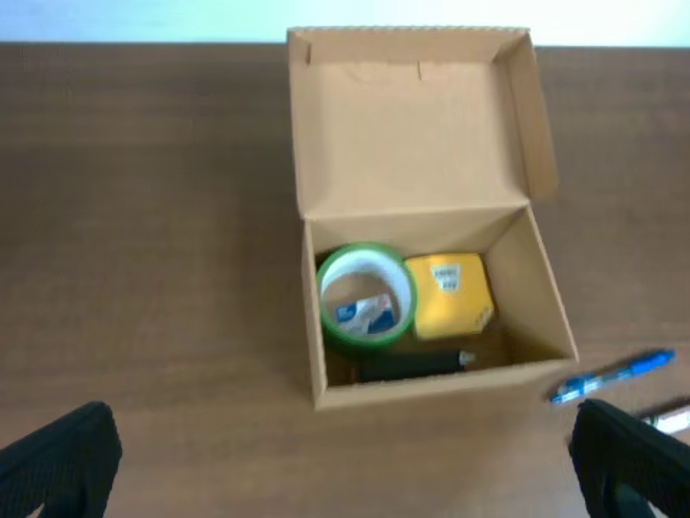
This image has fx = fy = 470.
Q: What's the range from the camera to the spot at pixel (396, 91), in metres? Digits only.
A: 0.395
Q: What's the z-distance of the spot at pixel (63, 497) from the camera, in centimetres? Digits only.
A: 8.0
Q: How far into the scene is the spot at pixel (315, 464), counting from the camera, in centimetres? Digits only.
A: 38.6
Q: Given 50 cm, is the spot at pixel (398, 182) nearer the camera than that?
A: Yes.
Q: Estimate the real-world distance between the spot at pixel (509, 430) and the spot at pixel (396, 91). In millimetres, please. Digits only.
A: 312
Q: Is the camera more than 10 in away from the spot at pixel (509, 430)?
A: Yes.
